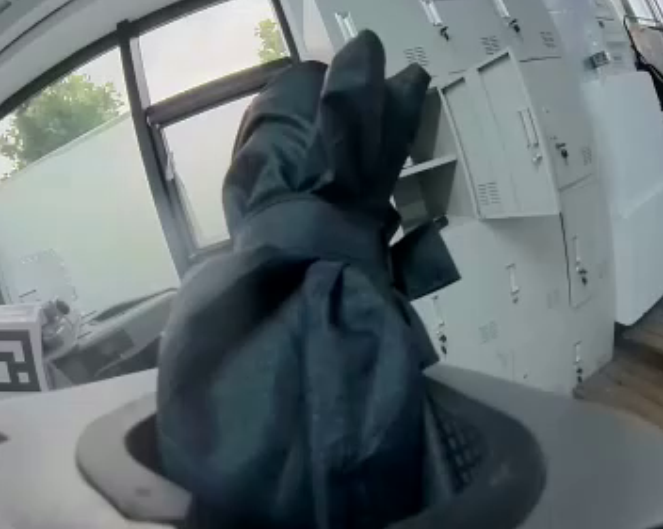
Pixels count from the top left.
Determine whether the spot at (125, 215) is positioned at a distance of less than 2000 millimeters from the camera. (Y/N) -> Y
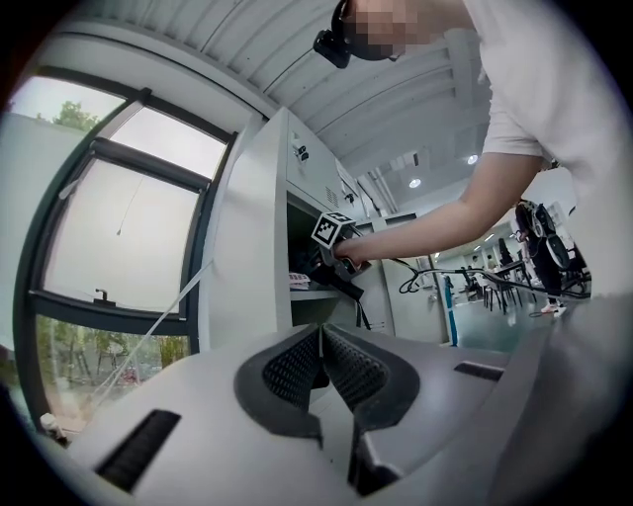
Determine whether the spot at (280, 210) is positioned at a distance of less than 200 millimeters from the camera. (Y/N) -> N
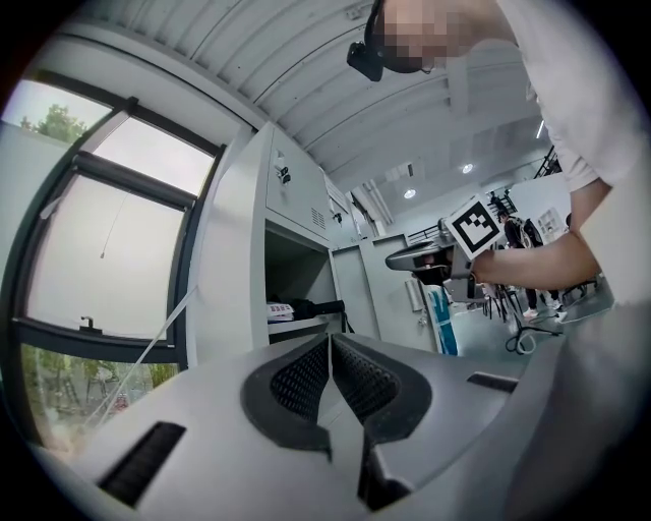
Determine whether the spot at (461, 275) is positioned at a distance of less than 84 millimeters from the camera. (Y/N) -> N
